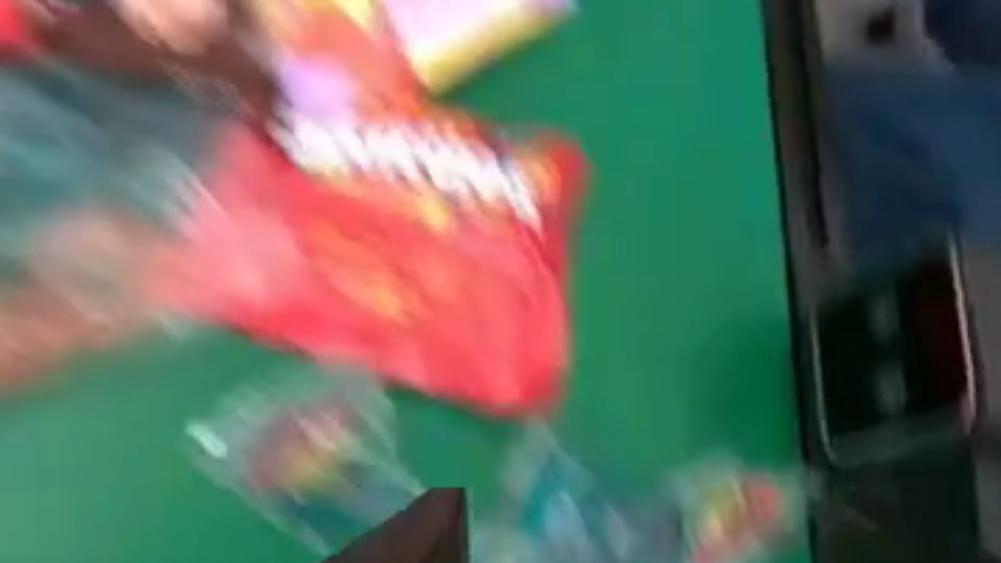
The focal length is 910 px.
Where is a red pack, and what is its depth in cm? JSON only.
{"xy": [379, 228], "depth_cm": 19.0}
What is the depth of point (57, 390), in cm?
16.6
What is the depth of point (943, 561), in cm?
8.1
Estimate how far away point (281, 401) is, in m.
0.178
